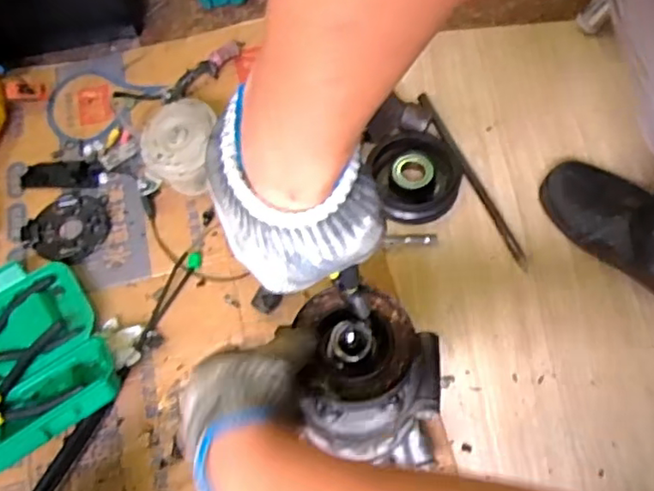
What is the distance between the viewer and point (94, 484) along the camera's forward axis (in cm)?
60.7

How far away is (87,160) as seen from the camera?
784 millimetres

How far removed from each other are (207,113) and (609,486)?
568 millimetres

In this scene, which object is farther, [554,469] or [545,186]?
[545,186]

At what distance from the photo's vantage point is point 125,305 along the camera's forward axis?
69.1 cm

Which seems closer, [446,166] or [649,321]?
[649,321]

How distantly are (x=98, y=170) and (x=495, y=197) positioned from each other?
495 mm

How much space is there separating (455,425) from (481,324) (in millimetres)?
114

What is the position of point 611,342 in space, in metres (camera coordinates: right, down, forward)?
(0.300, 0.103, 0.645)

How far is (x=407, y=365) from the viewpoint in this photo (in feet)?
1.542

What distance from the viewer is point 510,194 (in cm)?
74.4

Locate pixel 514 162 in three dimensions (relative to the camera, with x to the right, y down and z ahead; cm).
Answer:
(23.4, -10.3, 76.3)

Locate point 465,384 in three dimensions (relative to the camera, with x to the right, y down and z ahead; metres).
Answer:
(0.144, 0.144, 0.636)

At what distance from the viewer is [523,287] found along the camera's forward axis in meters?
0.680

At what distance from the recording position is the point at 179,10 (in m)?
0.927

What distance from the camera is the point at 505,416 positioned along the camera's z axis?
2.033 feet

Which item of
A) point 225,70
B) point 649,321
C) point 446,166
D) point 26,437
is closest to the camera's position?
point 26,437

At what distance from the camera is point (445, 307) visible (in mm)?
674

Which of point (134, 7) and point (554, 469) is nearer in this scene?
point (554, 469)

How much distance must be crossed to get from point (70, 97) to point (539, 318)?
0.668m

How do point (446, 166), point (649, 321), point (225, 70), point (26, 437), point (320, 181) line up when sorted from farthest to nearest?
point (225, 70)
point (446, 166)
point (649, 321)
point (26, 437)
point (320, 181)

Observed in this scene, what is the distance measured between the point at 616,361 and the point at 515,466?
0.155m

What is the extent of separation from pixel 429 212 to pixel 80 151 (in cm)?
45.3
